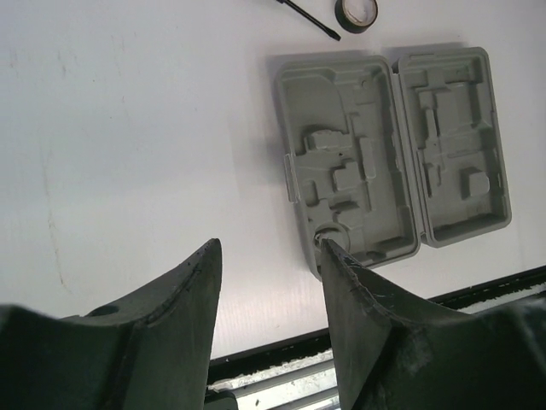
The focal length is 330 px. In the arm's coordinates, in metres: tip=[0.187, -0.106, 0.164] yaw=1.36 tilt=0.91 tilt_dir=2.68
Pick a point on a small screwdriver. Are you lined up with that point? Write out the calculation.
Small screwdriver: at (328, 30)
Going straight down, the gripper lands at: (221, 226)
Offset right in the image ≈ 0.107 m
Offset up in the image ≈ 0.192 m
Image right, in the arm's axes = (cos(yaw), sin(yaw)) = (cos(1.36), sin(1.36)) = (0.209, 0.978)
Image up, in the arm's axes = (-sin(yaw), cos(yaw)) = (-0.978, 0.209)
Move = offset right × image right + offset up × image up = 0.107 × (0.209, 0.978) + 0.192 × (-0.978, 0.209) = (-0.165, 0.145) m
Goal = tip + move = (0.187, -0.106) + (-0.165, 0.145) = (0.022, 0.039) m
Length of the move = √((-0.165)² + 0.145²) = 0.220 m
Lined up (within 0.02 m)? 0.220 ≥ 0.02, so no
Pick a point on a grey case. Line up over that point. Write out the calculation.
Grey case: at (395, 162)
Going straight down, the gripper lands at: (221, 226)
Offset right in the image ≈ 0.174 m
Offset up in the image ≈ 0.061 m
Image right, in the arm's axes = (cos(yaw), sin(yaw)) = (cos(1.36), sin(1.36)) = (0.209, 0.978)
Image up, in the arm's axes = (-sin(yaw), cos(yaw)) = (-0.978, 0.209)
Move = offset right × image right + offset up × image up = 0.174 × (0.209, 0.978) + 0.061 × (-0.978, 0.209) = (-0.023, 0.183) m
Goal = tip + move = (0.187, -0.106) + (-0.023, 0.183) = (0.164, 0.077) m
Length of the move = √((-0.023)² + 0.183²) = 0.184 m
Lined up before moving (within 0.02 m)? 0.184 ≥ 0.02, so no
